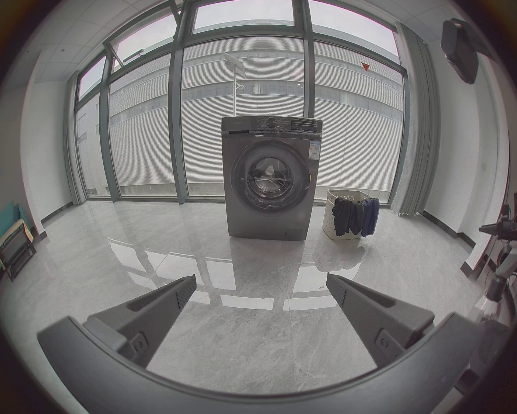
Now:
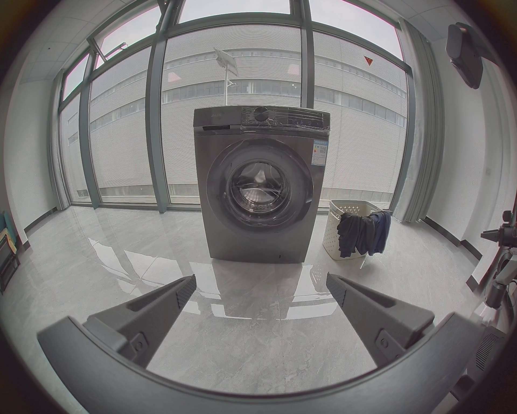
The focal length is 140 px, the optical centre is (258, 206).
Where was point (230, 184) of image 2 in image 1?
[247, 176]
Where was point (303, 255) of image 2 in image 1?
[304, 233]
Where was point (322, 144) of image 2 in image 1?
[316, 144]
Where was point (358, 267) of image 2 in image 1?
[353, 247]
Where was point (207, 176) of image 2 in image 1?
[230, 168]
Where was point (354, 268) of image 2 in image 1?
[349, 246]
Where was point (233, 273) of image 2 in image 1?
[247, 247]
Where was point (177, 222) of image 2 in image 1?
[196, 211]
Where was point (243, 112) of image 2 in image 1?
[258, 121]
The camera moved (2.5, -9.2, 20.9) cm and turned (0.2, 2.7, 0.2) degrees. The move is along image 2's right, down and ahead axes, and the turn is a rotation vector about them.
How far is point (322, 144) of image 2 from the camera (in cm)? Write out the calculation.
In image 1: (316, 144)
Lens distortion: too large to triangulate
Depth ~ 53.3 cm
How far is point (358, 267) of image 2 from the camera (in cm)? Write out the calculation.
In image 1: (353, 247)
Lens distortion: too large to triangulate
Depth ~ 75.8 cm
